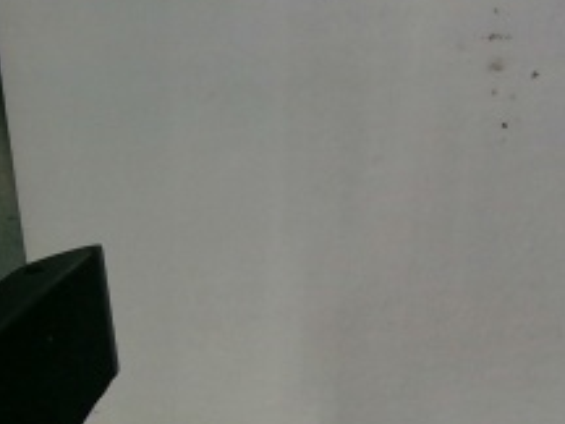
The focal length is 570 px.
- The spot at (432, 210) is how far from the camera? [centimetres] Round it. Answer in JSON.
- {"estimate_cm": 22}
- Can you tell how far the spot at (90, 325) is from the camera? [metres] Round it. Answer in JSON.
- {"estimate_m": 0.09}
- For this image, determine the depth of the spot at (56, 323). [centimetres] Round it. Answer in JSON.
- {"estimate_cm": 8}
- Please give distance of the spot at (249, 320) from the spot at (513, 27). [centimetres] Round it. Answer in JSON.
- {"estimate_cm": 15}
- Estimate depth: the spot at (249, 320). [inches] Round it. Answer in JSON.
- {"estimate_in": 9}
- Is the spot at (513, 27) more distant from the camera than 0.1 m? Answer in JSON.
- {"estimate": true}
